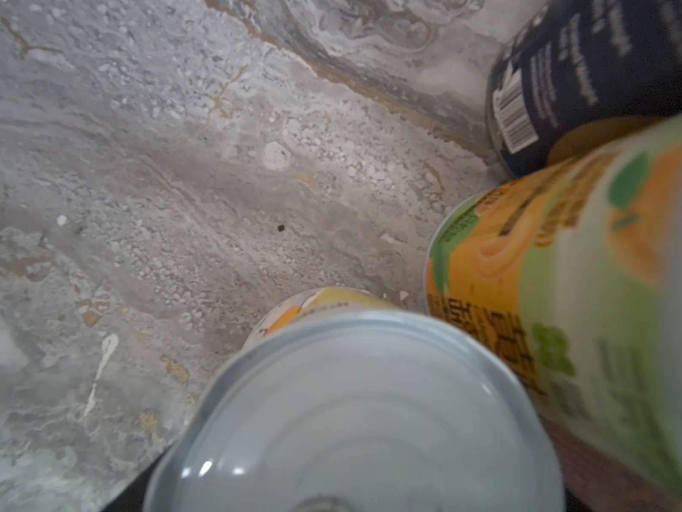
Along the viewing direction, how far away is the taller dark-blue tin at (605, 66)? Reply in plain English. Around 72 millimeters.
I'm wondering how far the surface at (345, 83) is from the taller dark-blue tin at (605, 66). Reply in plain English. About 80 millimeters apart.
which one is more distant the green-and-orange tin at (582, 288) or the surface at (142, 237)
Reply in plain English. The surface at (142, 237) is deeper.
Compute the depth of the surface at (368, 242) in camera coordinates. Reply in plain English. About 114 millimeters.
is the surface at (131, 358) closer than 40 millimeters to the camera
Write 1 for yes and 0 for no. 0
